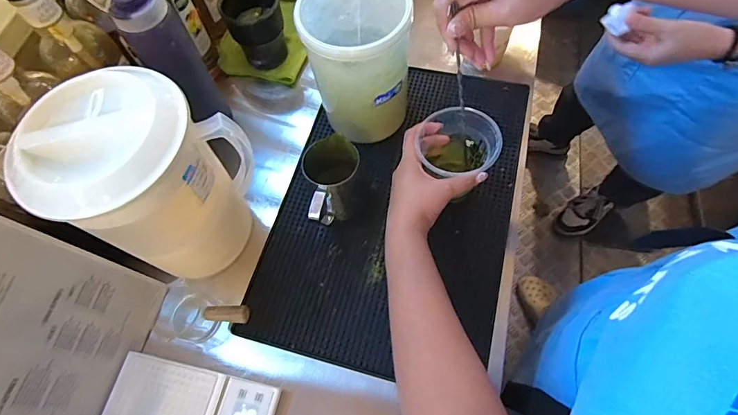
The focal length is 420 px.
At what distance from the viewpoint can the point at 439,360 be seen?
338 millimetres

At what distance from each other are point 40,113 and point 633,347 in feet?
1.52

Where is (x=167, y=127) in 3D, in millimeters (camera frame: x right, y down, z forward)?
(-181, -72, 383)

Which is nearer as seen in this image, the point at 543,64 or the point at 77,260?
the point at 77,260

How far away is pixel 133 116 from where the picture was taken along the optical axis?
1.235 ft

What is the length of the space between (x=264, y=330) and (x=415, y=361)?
221 millimetres

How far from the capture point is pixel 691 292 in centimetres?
19.9

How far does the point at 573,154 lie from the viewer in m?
1.46

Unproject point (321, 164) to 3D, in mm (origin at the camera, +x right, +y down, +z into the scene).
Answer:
(-62, -56, 555)

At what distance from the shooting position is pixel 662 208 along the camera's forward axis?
1306 millimetres

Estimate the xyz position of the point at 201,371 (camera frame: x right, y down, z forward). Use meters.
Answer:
(-0.182, 0.178, 0.464)

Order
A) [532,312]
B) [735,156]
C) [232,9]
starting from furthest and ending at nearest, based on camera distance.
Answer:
[532,312] → [735,156] → [232,9]

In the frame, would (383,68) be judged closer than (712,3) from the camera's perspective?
No

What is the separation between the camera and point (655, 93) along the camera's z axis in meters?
0.81

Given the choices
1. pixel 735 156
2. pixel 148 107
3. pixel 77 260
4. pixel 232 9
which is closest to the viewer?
pixel 148 107

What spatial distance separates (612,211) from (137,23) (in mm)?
1323

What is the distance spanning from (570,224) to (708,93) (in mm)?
643

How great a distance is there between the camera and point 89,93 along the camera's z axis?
0.38 metres

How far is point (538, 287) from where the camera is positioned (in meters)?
1.23

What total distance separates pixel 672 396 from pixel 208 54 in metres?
0.67

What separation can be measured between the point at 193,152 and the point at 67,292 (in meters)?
0.20

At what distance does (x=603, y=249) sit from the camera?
4.263 ft

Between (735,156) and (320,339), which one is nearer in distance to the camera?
(320,339)
